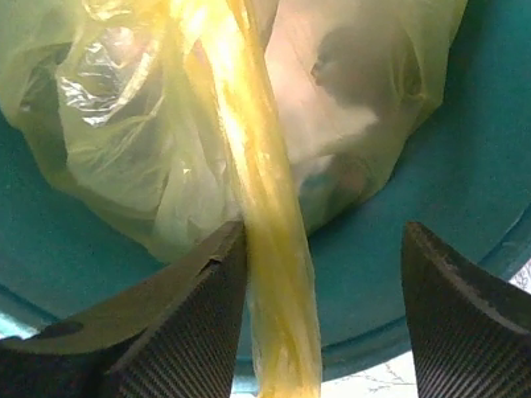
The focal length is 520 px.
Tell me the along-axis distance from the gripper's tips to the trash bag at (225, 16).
Approximately 25 millimetres.
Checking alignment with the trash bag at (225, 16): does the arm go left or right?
Left.
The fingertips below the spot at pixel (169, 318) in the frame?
No.
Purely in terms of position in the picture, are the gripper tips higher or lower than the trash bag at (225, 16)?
Lower.
